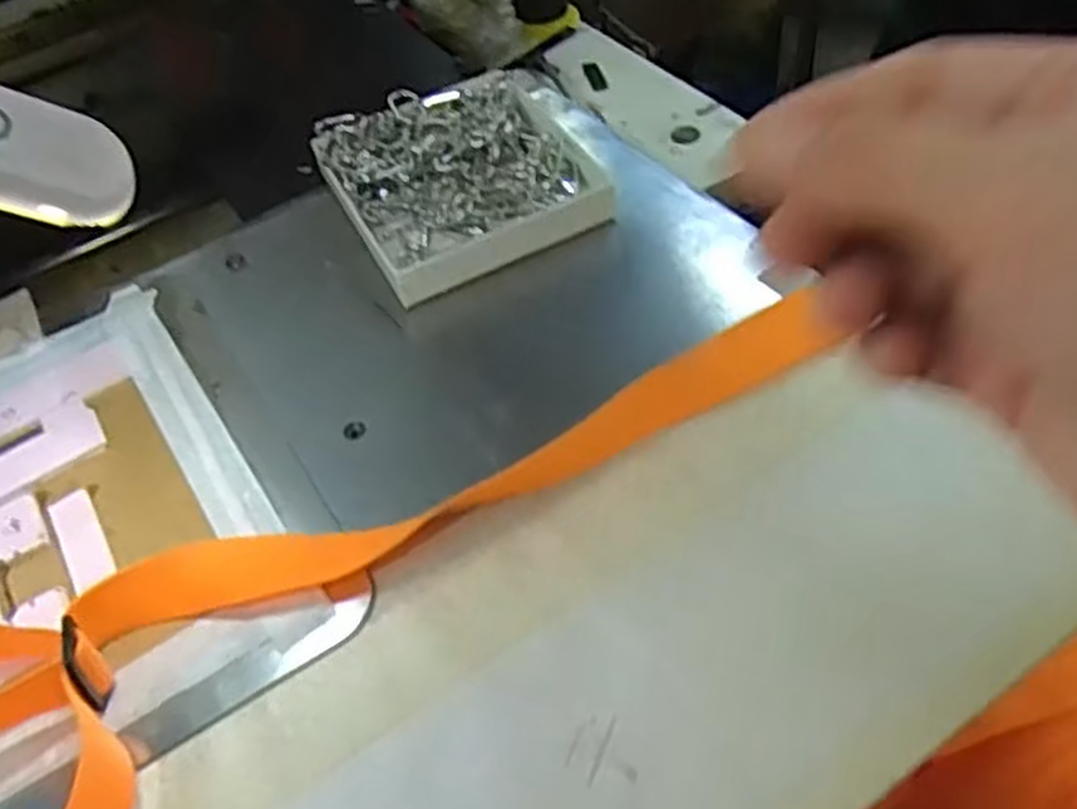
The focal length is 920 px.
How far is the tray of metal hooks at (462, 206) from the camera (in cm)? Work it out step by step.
Opposite edges: (352, 226), (567, 132)
Physical size ≈ 12.7 cm
Size in pixels = √((567 - 352)² + (226 - 132)²) = 235 px
Depth = focal length · physical size / size in pixels = 920 · 12.7 / 235 = 49.7 cm
